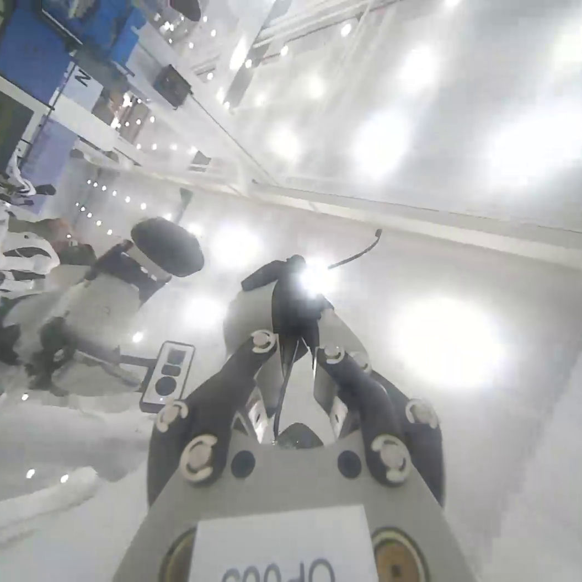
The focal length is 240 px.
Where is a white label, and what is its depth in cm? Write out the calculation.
Pixel: (311, 544)
Edge pixels: (195, 543), (371, 543)
Span in pixels = 371 − 195 = 176 px
Physical span ≈ 3.6 cm
Distance = focal length × physical span / span in pixels = 240 × 3.6 / 176 = 4.9 cm
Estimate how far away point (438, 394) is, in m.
1.82
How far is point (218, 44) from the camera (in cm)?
492.7
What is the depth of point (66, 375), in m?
0.17
